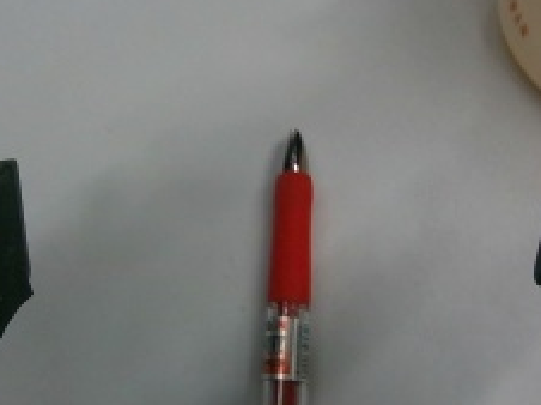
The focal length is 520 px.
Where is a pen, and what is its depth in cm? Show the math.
Position in the image: (286, 336)
Endpoints: (269, 289), (310, 291)
Apparent size = sqrt((310 - 269)^2 + (291 - 289)^2) = 41 px
Physical size: about 1.1 cm
Depth = focal length * physical size / apparent size = 520 * 1.1 / 41 = 14.0 cm
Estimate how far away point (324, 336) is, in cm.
14.3
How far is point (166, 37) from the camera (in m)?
0.19
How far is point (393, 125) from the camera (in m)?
0.17
